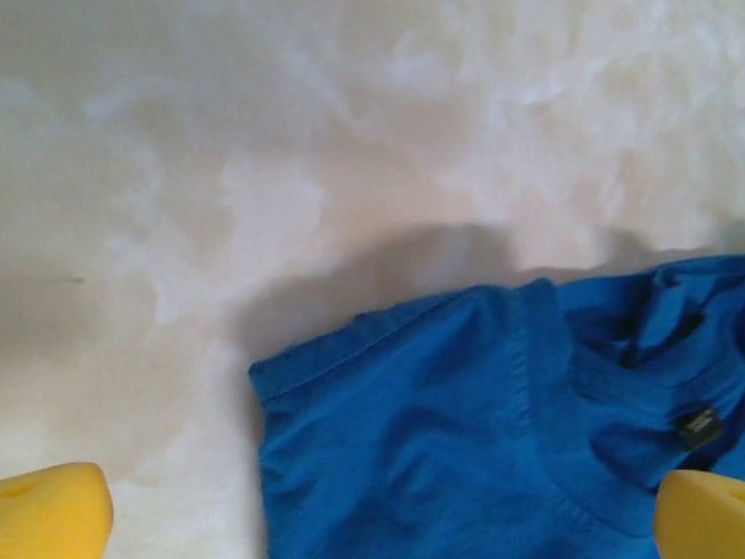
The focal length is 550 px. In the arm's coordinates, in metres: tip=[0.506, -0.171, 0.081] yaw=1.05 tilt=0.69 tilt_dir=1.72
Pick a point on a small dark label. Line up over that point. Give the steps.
Small dark label: at (701, 427)
Spot straight below the gripper: (276, 428)
Gap right in the picture ≈ 0.143 m
Gap up in the picture ≈ -0.015 m
Picture right, in the arm's axes = (cos(yaw), sin(yaw)) = (cos(1.05), sin(1.05)) = (0.498, 0.867)
Picture up, in the arm's axes = (-sin(yaw), cos(yaw)) = (-0.867, 0.498)
Move = gap right × picture right + gap up × picture up = 0.143 × (0.498, 0.867) + (-0.015) × (-0.867, 0.498) = (0.084, 0.117) m
Goal = tip + move = (0.506, -0.171) + (0.084, 0.117) = (0.590, -0.054) m
Distance to move = √(0.084² + 0.117²) = 0.144 m
Lined up already (within 0.02 m)? 0.144 ≥ 0.02, so no
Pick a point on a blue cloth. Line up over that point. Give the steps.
Blue cloth: at (472, 445)
Spot straight below the gripper: (276, 428)
Gap right in the picture ≈ 0.057 m
Gap up in the picture ≈ -0.011 m
Picture right, in the arm's axes = (cos(yaw), sin(yaw)) = (cos(1.05), sin(1.05)) = (0.498, 0.867)
Picture up, in the arm's axes = (-sin(yaw), cos(yaw)) = (-0.867, 0.498)
Move = gap right × picture right + gap up × picture up = 0.057 × (0.498, 0.867) + (-0.011) × (-0.867, 0.498) = (0.038, 0.044) m
Goal = tip + move = (0.506, -0.171) + (0.038, 0.044) = (0.544, -0.127) m
Distance to move = √(0.038² + 0.044²) = 0.058 m
Lined up already (within 0.02 m)? 0.058 ≥ 0.02, so no
